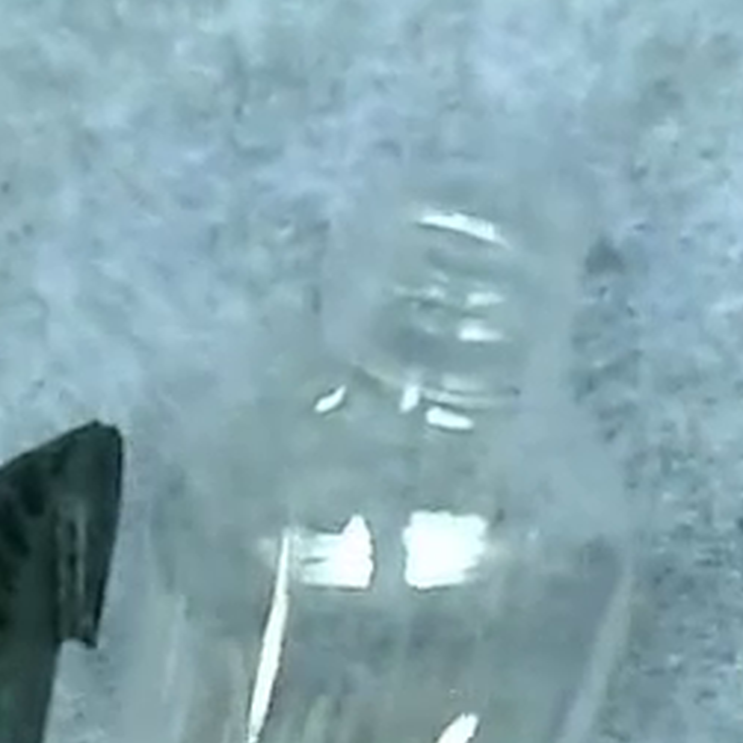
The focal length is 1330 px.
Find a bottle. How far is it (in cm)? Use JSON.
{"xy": [386, 549], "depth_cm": 13.3}
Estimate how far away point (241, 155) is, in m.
0.123
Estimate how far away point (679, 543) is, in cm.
13.9
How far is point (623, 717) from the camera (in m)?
0.149
